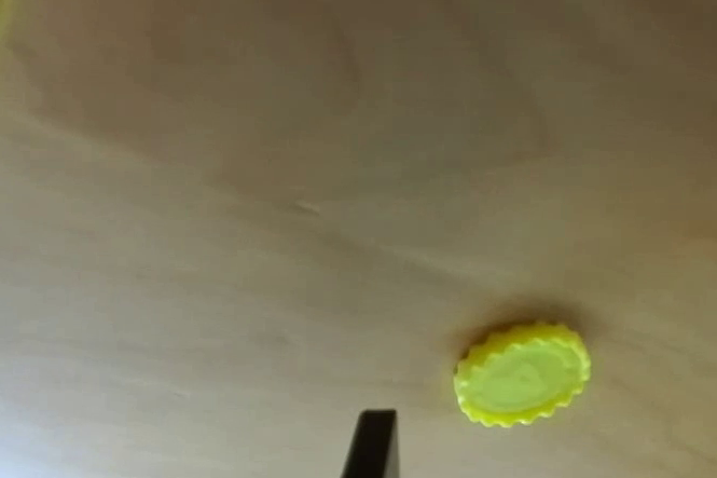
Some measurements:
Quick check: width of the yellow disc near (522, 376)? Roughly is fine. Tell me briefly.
3 cm
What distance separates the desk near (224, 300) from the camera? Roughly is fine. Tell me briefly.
About 15 cm.
